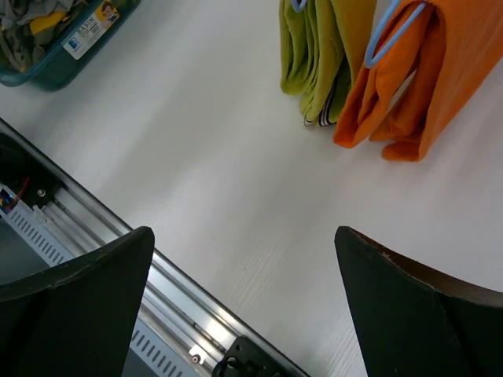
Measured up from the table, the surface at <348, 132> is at 11.3 centimeters.
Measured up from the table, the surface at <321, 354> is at 0.0 centimeters.
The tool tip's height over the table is 30.0 centimeters.
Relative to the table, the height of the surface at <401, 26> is 26.6 centimeters.
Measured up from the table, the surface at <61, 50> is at 6.6 centimeters.
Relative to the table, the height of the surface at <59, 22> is 9.2 centimeters.
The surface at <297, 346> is 0.0 centimeters above the table.
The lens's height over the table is 44.5 centimeters.
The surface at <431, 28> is 24.7 centimeters above the table.
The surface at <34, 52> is 9.0 centimeters above the table.
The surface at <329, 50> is 19.3 centimeters above the table.
